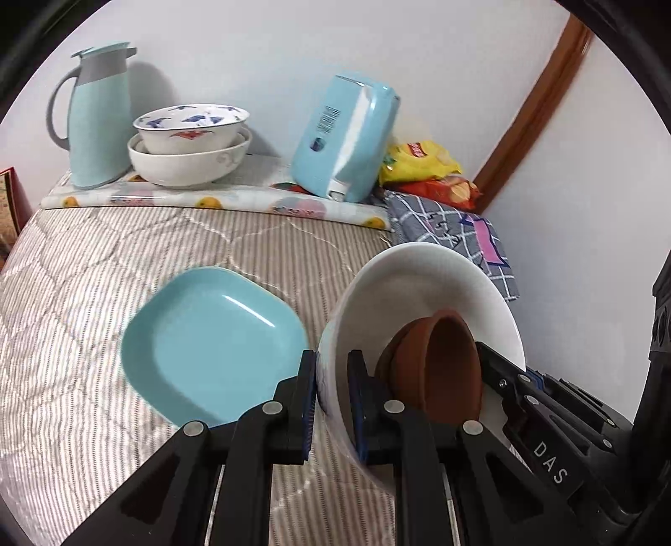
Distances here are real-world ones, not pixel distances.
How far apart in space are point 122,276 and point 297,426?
275 millimetres

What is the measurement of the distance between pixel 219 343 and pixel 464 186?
0.465m

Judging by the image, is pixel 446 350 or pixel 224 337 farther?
pixel 224 337

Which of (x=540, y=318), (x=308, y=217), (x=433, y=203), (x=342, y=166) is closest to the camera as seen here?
(x=342, y=166)

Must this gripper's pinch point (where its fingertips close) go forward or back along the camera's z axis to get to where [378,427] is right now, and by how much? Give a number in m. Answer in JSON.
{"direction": "back", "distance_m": 0.058}

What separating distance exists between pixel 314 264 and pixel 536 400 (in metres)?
0.277

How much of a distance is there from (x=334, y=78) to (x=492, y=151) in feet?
1.571

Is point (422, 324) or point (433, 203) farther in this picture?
point (433, 203)

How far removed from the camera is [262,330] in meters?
0.232

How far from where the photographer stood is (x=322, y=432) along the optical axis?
0.687 feet

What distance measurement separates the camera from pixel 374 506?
0.177 meters

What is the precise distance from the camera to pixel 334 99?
0.294m

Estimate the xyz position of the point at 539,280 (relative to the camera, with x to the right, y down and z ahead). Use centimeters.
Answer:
(48.2, -2.6, 45.2)

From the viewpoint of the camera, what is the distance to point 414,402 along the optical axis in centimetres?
8.9

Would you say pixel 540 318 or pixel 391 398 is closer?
pixel 391 398

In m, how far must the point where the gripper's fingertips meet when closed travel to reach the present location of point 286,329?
0.106

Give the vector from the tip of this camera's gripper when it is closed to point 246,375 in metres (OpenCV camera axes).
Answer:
(-0.073, 0.037, 0.076)

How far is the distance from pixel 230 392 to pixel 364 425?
15.8cm

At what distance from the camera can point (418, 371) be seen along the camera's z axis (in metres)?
0.090

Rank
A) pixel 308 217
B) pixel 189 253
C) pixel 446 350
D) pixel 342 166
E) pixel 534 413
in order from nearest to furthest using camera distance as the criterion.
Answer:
pixel 534 413 < pixel 446 350 < pixel 189 253 < pixel 342 166 < pixel 308 217

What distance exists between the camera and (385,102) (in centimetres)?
24.5

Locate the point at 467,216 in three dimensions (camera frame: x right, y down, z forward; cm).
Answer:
(24.4, -13.5, 40.2)

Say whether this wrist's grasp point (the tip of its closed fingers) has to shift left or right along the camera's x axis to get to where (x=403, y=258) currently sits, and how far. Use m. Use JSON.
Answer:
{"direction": "right", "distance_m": 0.035}

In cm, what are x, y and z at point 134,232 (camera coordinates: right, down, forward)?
(-25.1, -7.5, 25.3)

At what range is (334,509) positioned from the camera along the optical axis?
167mm

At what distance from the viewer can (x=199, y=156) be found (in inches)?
9.87

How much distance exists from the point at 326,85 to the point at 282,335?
0.432 metres
